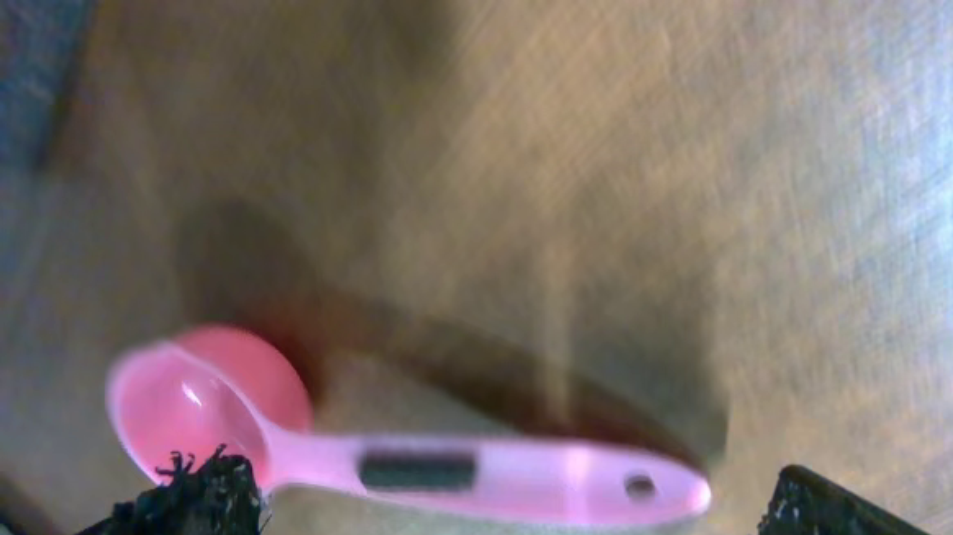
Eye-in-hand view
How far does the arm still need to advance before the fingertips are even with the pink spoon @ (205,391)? 0.044 meters
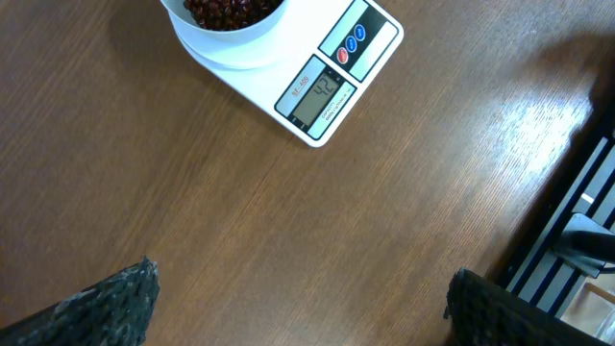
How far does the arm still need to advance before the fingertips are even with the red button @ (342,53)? 0.260 meters
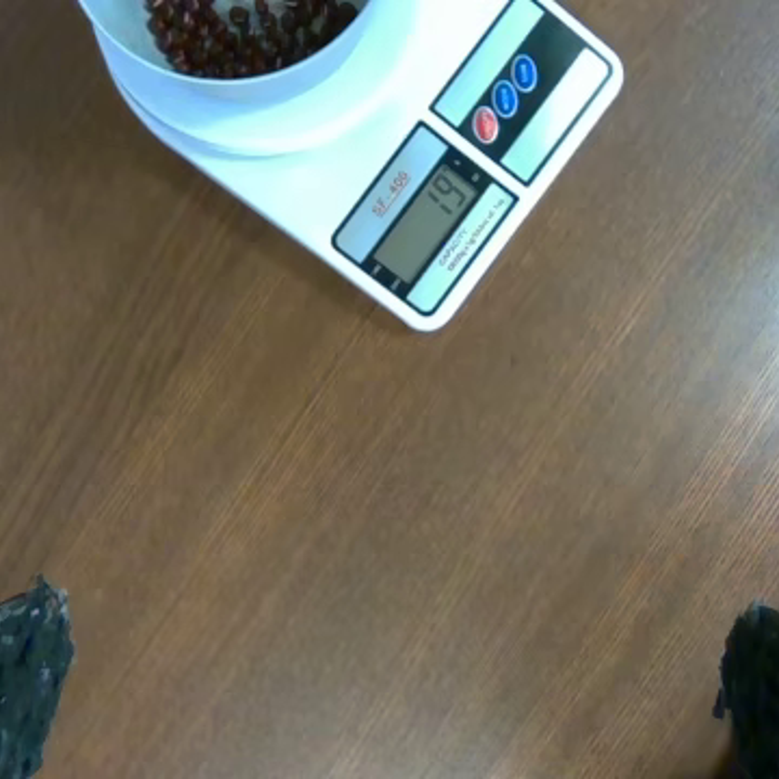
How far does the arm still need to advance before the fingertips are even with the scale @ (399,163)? 0.249 meters
